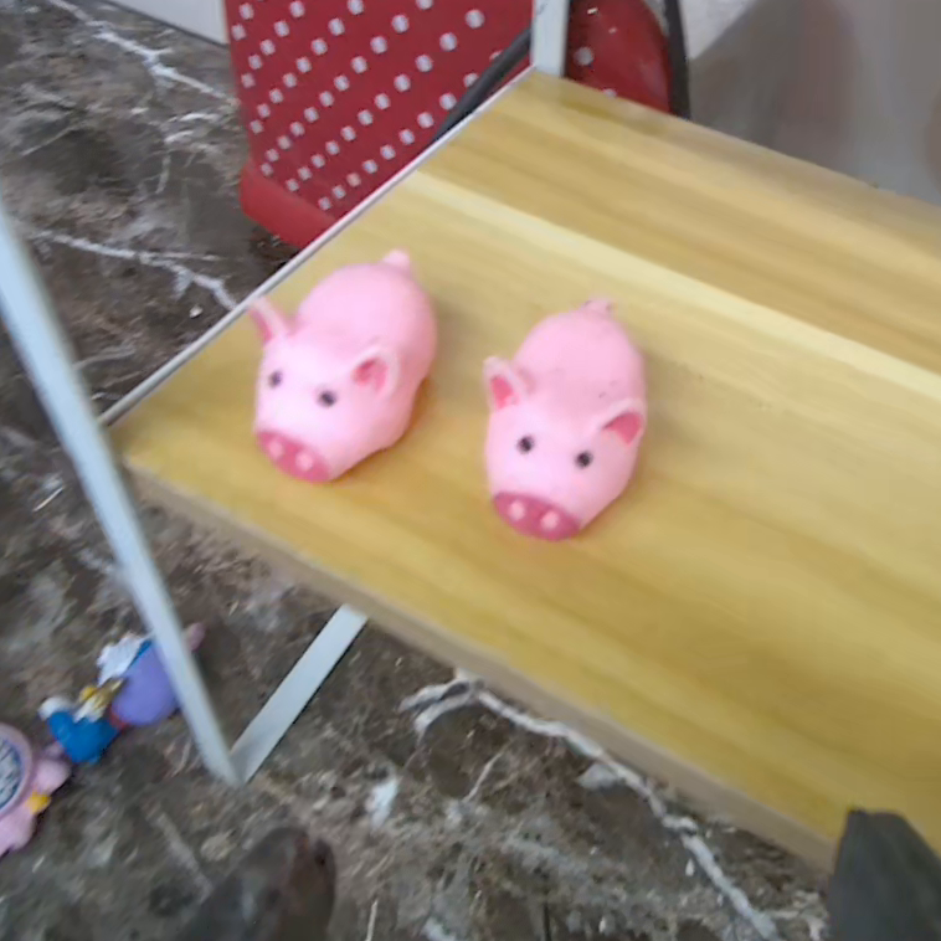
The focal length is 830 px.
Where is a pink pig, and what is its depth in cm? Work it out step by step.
Pixel: (567, 397)
Opposite edges: (564, 313), (567, 537)
Size in the image = sqrt((567 - 564)^2 + (537 - 313)^2) = 224 px
Real size: about 4.4 cm
Depth = focal length * real size / size in the image = 830 * 4.4 / 224 = 16.3 cm
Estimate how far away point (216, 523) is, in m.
0.17
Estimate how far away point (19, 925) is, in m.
0.25
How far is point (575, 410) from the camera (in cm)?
16.0
